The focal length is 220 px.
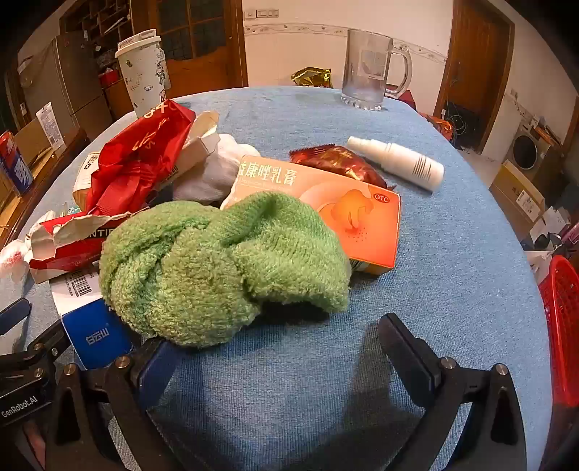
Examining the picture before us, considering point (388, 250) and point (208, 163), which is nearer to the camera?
point (388, 250)

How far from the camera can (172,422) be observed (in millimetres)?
76

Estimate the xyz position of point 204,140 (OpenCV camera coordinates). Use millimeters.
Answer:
(-49, -67, 117)

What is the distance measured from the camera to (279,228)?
8.5 cm

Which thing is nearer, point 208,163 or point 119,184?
point 119,184

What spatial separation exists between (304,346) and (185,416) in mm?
73

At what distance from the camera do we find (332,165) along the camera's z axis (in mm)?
150

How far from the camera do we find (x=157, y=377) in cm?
6.5

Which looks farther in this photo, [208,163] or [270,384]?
[208,163]

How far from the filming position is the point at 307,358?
100mm

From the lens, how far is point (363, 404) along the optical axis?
3.33 inches

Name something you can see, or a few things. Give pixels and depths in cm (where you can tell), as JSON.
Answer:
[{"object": "orange box", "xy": [347, 210], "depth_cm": 11.6}, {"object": "red basket", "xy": [560, 326]}, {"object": "brown wrapper", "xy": [340, 163], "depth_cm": 14.9}, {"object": "white bottle", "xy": [398, 163], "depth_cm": 17.6}, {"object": "red bag", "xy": [141, 155], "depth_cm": 9.8}, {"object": "green cloth", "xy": [220, 268], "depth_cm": 7.4}]

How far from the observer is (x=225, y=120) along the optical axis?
26.8 cm

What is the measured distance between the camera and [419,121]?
304mm

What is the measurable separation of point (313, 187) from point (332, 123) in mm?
199

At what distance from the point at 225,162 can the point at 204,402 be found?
5.55 inches

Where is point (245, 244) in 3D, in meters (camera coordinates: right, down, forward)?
(-0.015, -0.002, 0.081)

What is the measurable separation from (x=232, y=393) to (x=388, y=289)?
0.104 metres
